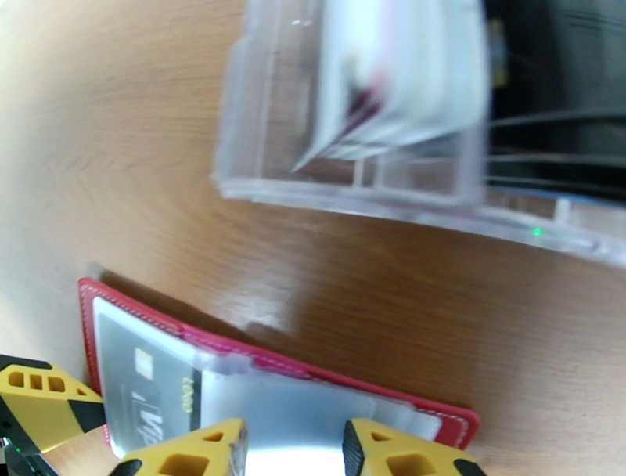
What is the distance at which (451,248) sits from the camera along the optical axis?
81mm

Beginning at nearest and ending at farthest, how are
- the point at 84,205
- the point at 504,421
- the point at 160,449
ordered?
1. the point at 160,449
2. the point at 504,421
3. the point at 84,205

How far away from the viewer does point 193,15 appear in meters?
0.087

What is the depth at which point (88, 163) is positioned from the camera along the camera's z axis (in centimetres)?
11.0

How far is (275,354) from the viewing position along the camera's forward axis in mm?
99

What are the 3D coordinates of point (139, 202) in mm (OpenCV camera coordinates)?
(-60, -19, 105)

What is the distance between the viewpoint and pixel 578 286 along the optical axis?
7.2cm

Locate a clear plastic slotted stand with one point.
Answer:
(351, 173)

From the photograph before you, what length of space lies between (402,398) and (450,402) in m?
0.016

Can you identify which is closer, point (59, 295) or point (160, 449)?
point (160, 449)

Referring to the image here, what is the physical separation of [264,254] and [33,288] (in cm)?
16.0

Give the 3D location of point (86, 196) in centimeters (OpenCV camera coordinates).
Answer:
(-9.4, -2.6, 11.3)

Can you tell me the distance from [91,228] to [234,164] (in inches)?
2.93

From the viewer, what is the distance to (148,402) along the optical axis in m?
0.111

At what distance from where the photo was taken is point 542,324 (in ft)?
0.253

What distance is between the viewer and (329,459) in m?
0.098

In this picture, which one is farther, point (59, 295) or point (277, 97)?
point (59, 295)

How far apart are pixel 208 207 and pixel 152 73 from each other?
0.190ft
